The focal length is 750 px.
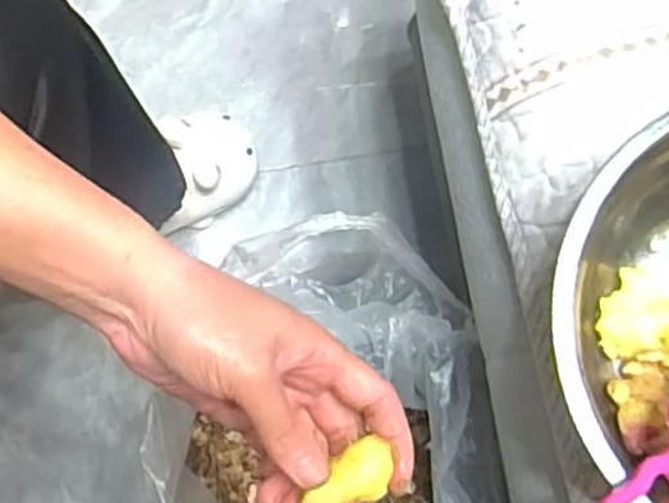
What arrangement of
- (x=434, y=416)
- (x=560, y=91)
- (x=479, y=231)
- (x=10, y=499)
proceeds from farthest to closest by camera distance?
(x=10, y=499) → (x=434, y=416) → (x=479, y=231) → (x=560, y=91)

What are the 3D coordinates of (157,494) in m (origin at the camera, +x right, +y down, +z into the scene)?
(-0.124, 0.171, 0.517)

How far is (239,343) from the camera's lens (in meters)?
0.305

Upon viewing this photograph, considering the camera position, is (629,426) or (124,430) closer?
(629,426)

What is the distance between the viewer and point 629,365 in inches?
15.01

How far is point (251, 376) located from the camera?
0.995 ft

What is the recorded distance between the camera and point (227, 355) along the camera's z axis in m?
0.302

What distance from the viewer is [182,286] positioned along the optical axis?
30.8cm

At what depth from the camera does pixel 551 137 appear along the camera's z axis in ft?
1.385

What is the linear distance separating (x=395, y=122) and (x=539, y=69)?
43.4 cm

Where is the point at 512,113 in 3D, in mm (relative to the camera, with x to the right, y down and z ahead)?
(100, -78, 438)

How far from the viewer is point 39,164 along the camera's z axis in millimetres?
312

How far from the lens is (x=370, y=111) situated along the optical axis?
86.0 centimetres

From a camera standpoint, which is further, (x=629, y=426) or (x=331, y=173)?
(x=331, y=173)

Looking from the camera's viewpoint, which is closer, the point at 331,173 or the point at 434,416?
the point at 434,416

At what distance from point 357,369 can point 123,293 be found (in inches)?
4.38

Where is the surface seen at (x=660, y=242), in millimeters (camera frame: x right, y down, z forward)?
(167, -4, 403)

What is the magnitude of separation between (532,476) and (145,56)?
24.79 inches

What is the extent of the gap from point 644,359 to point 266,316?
0.613ft

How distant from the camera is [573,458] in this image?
1.327 ft

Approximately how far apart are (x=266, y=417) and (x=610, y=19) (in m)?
0.286

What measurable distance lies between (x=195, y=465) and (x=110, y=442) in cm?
9.4

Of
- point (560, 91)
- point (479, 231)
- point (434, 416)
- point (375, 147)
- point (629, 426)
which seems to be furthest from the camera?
point (375, 147)
